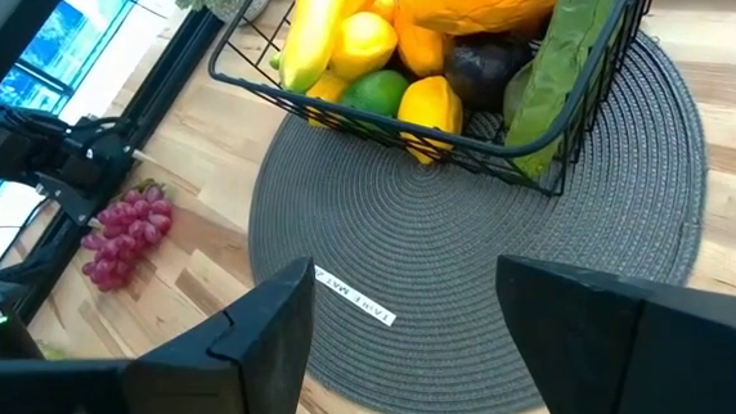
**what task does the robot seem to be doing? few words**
Probably handling produce around a basket; exact step unclear.

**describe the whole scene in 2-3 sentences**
Two black gripper fingers reach in from the bottom over a round grey mat with a white label on it, and nothing is held between them. A black wire basket at the top of the view holds yellow, orange, green and dark produce. Reddish-pink grapes lie on the wooden surface at left, near some black mechanical equipment and a bright window-like area.

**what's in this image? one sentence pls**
A black wire basket of colorful produce sits on a round grey woven mat on a wooden surface, with a bunch of grapes off to the left and dark gripper fingers in the foreground.

**What's the 3D distance the spot at (573, 301) to the point at (568, 58)?**
About 0.201 m.

